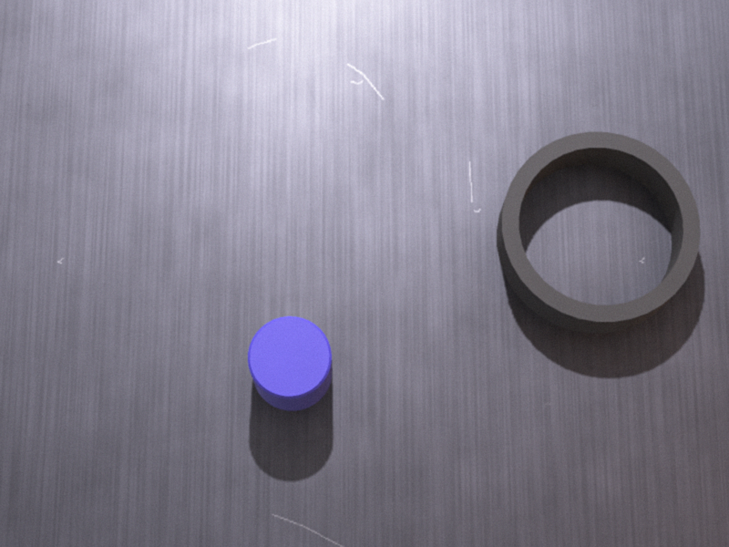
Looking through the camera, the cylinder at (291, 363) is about 60.9 centimetres away.
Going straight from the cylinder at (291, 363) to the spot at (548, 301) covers 12.0 centimetres.
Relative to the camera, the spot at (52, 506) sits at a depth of 62.6 centimetres.
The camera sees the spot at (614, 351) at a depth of 64.8 centimetres.
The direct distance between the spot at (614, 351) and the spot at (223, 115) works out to 21.9 centimetres.
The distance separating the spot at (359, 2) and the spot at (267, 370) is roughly 20.1 centimetres.
